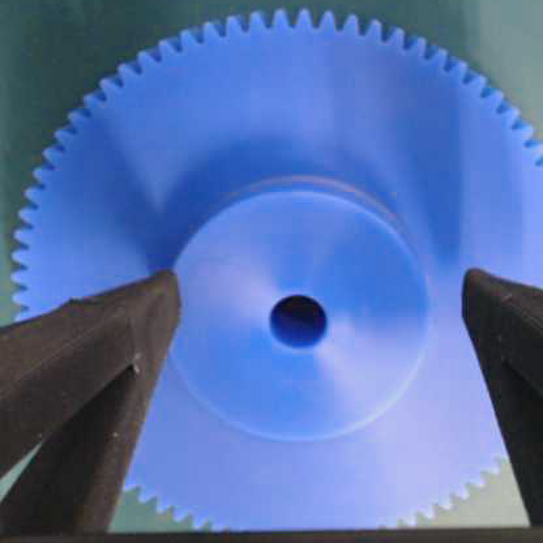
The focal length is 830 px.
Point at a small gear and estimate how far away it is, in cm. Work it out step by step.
Pixel: (296, 320)
Endpoints: (160, 43), (450, 493)
Size in pixels = √((450 - 160)² + (493 - 43)²) = 535 px
Physical size ≈ 11.7 cm
Distance from the camera = focal length × physical size / size in pixels = 830 × 11.7 / 535 = 18.2 cm
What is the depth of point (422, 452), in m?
0.188
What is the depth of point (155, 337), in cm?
15.3
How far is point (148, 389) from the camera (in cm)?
15.0
